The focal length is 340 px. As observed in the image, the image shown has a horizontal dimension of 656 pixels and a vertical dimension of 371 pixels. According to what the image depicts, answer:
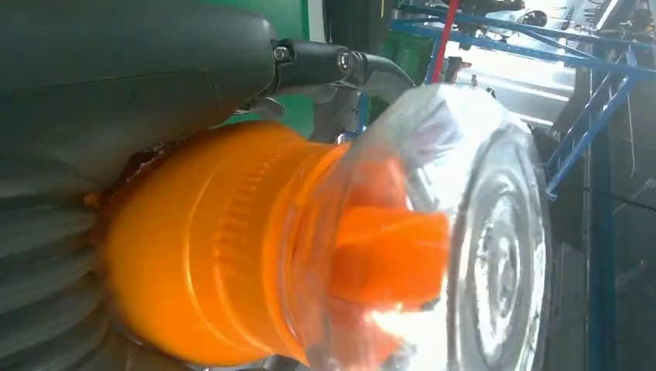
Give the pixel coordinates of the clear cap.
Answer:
[464,233]

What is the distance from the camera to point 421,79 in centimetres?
261.6
